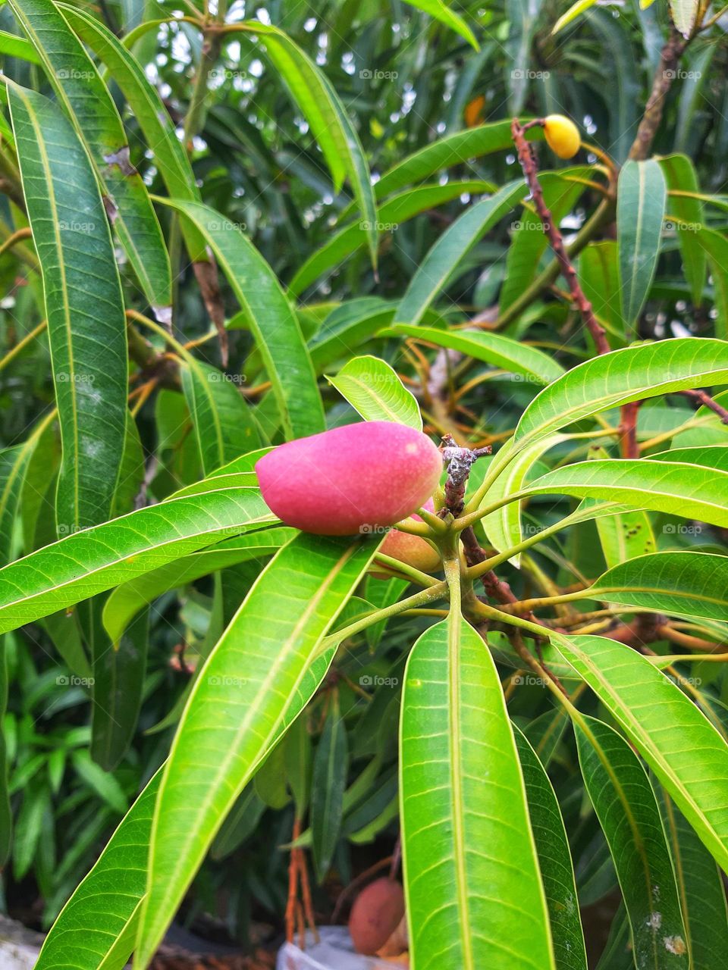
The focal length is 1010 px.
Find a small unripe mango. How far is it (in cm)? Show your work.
Pixel: (350, 477)
Endpoints: (261, 491), (442, 464)
Size in the image = sqrt((442 - 261)^2 + (491 - 464)^2) = 183 px
Actual size ≈ 6.7 cm
Distance = focal length * actual size / size in the image = 1010 * 6.7 / 183 = 37.0 cm
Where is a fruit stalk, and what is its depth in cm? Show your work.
Pixel: (555, 236)
Endpoints: (510, 122), (602, 353)
Size in the image = sqrt((602 - 510)^2 + (353 - 122)^2) = 249 px
Actual size ≈ 13.7 cm
Distance = focal length * actual size / size in the image = 1010 * 13.7 / 249 = 55.6 cm
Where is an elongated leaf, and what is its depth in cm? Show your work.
Pixel: (73, 305)
Endpoints: (47, 99), (105, 518)
Size in the image = sqrt((105 - 47)^2 + (518 - 99)^2) = 423 px
Actual size ≈ 20.2 cm
Distance = focal length * actual size / size in the image = 1010 * 20.2 / 423 = 48.2 cm
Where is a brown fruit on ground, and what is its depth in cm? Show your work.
Pixel: (376, 915)
Endpoints: (359, 952), (391, 880)
Size in the image = sqrt((391 - 359)^2 + (952 - 880)^2) = 79 px
Actual size ≈ 6.3 cm
Distance = focal length * actual size / size in the image = 1010 * 6.3 / 79 = 80.5 cm
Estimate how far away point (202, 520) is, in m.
0.398
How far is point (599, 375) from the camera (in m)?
0.424
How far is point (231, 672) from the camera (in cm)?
34.0
